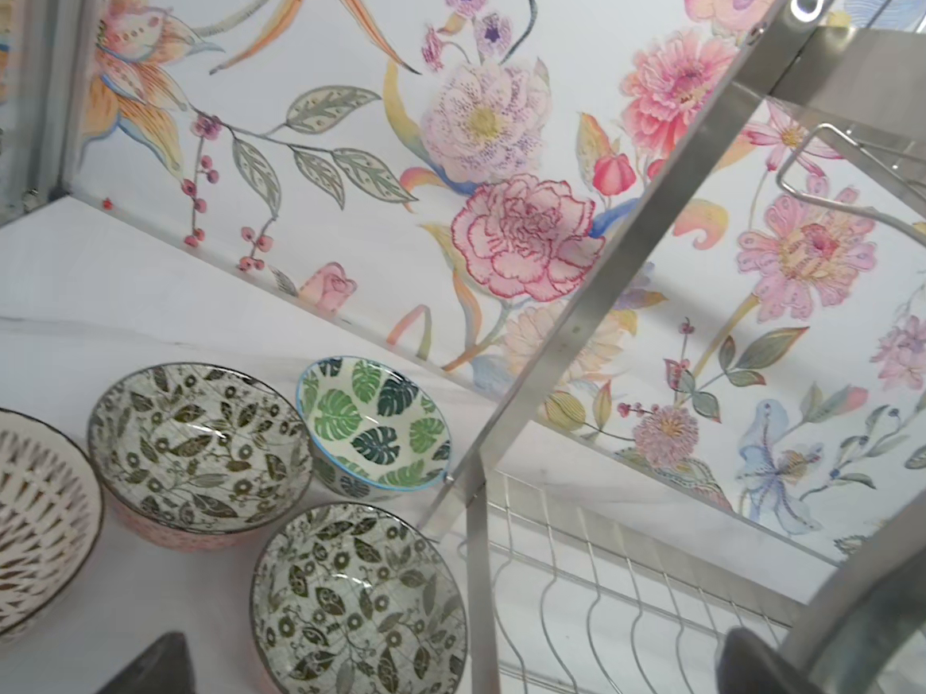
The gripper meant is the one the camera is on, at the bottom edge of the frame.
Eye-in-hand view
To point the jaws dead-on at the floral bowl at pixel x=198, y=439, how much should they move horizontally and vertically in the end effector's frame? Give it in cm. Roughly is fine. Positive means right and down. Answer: -17, 11
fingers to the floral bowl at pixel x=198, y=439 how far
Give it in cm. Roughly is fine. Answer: 30
